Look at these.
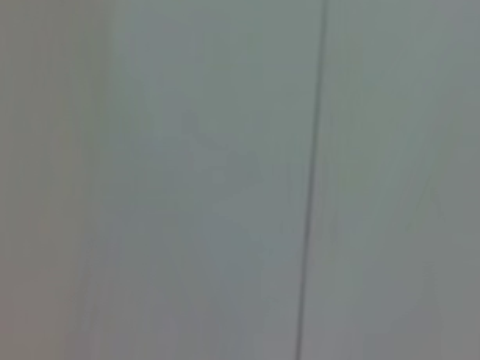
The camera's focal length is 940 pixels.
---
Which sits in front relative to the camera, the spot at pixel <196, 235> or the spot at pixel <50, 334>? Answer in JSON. {"answer": "spot at pixel <196, 235>"}
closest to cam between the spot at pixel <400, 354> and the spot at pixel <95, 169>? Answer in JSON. {"answer": "spot at pixel <400, 354>"}
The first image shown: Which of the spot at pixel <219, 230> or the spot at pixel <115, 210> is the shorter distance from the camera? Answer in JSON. {"answer": "spot at pixel <219, 230>"}
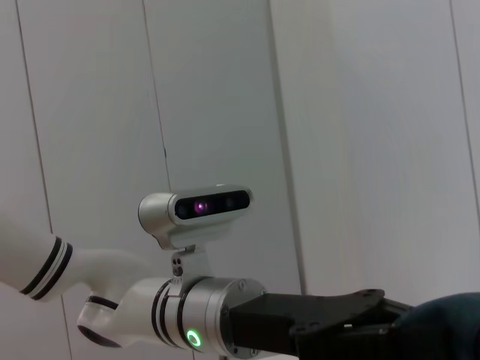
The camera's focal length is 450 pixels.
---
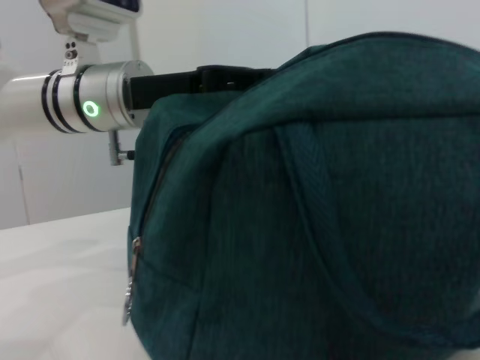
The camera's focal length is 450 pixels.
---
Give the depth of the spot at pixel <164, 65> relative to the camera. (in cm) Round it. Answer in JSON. {"answer_cm": 120}
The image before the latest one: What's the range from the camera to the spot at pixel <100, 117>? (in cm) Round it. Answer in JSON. {"answer_cm": 130}
